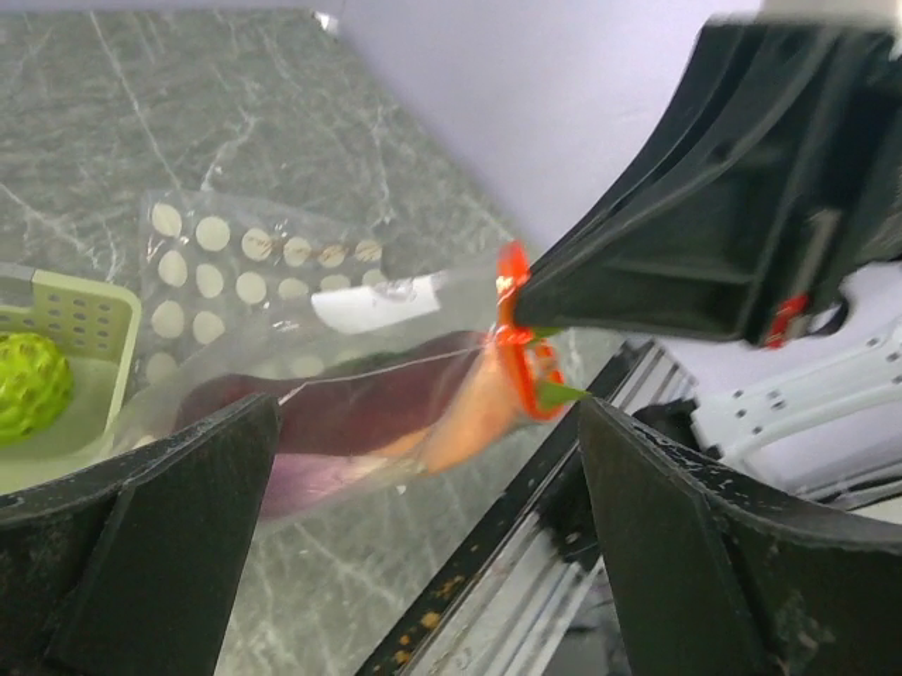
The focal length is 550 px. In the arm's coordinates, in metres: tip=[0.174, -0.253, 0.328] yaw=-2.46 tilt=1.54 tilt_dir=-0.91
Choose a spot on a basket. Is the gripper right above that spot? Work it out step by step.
Basket: at (92, 317)
Spot straight below the gripper: (232, 621)
Offset right in the picture ≈ -0.148 m
Offset up in the picture ≈ 0.169 m
Picture right, in the arm's axes = (cos(yaw), sin(yaw)) = (cos(-2.46), sin(-2.46)) = (-0.777, -0.630)
Picture up, in the arm's axes = (-sin(yaw), cos(yaw)) = (0.630, -0.777)
Move = offset right × picture right + offset up × picture up = -0.148 × (-0.777, -0.630) + 0.169 × (0.630, -0.777) = (0.221, -0.038) m
Goal = tip + move = (0.174, -0.253) + (0.221, -0.038) = (0.395, -0.291) m
Length of the move = √(0.221² + (-0.038)²) = 0.224 m
Lined up (within 0.02 m)? 0.224 ≥ 0.02, so no
